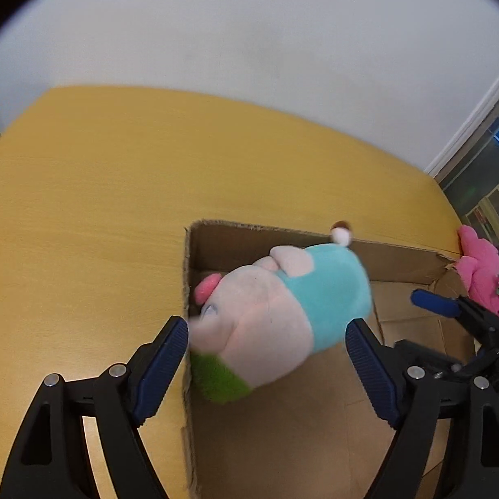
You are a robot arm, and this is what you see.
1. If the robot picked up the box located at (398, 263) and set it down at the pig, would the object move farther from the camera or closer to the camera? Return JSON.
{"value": "closer"}
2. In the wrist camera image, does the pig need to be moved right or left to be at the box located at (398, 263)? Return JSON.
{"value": "right"}
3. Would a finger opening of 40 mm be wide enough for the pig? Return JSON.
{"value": false}
